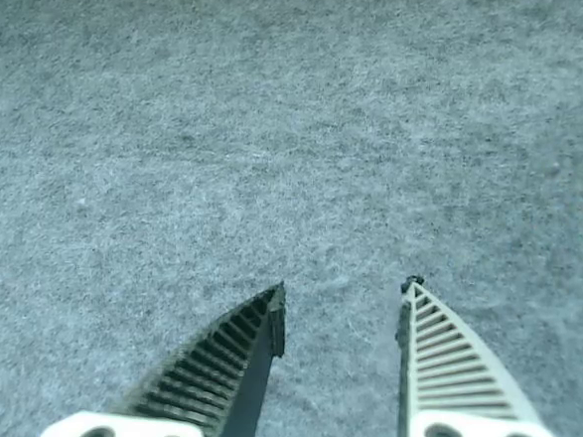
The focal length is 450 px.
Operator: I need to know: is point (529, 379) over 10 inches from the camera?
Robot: no
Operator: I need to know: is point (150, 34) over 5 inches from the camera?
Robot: yes
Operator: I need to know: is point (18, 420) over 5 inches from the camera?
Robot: yes
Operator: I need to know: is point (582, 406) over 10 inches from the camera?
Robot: no
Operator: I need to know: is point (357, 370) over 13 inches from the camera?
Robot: no
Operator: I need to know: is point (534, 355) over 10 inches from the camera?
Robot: no
